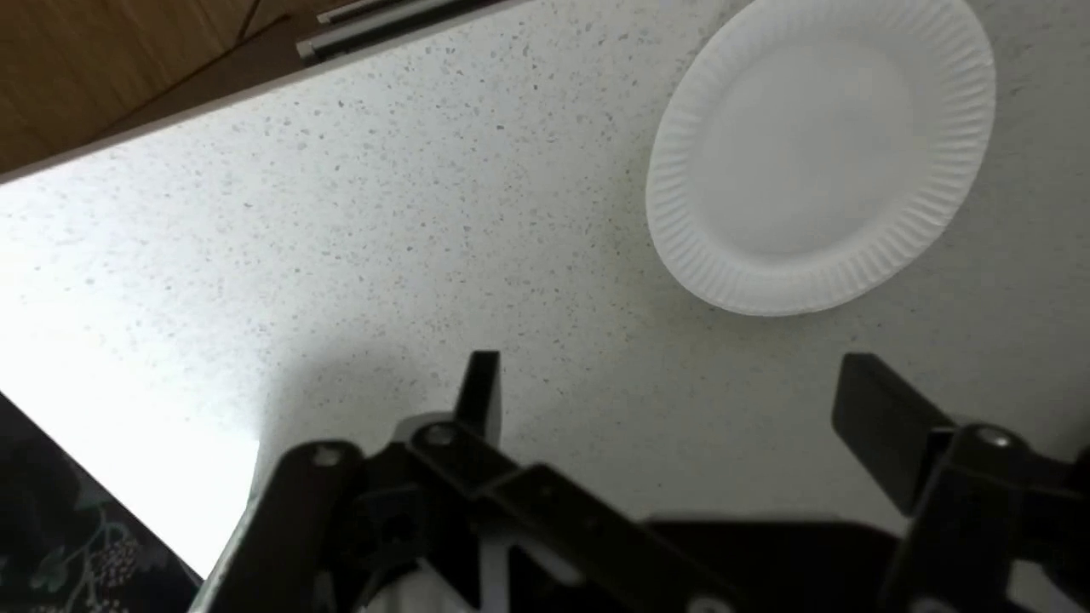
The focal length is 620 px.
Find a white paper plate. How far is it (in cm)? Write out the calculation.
Pixel: (809, 171)
Endpoints: (650, 158), (983, 158)
Size in the image = 983 − 650 = 333 px
Real size ≈ 22.4 cm
Depth = focal length × real size ÷ size in the image = 620 × 22.4 ÷ 333 = 41.7 cm
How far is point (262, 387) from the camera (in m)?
0.448
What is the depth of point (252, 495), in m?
0.502
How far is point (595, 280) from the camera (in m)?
0.431
